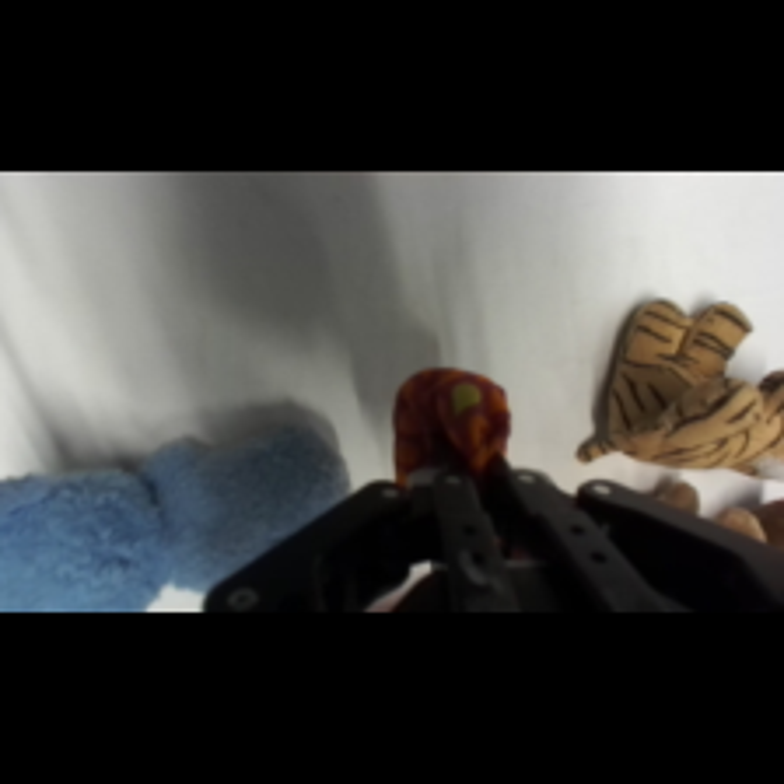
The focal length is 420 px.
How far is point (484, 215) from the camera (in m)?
0.216
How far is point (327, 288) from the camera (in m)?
0.209
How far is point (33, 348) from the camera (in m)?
0.189
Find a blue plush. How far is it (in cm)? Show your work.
Position in the image: (194, 516)
Opposite edges: (154, 455), (184, 585)
Size in the image = √((184 - 154)² + (585 - 455)²) = 133 px
Actual size ≈ 5.8 cm
Distance from the camera = focal length × actual size / size in the image = 420 × 5.8 / 133 = 18.3 cm
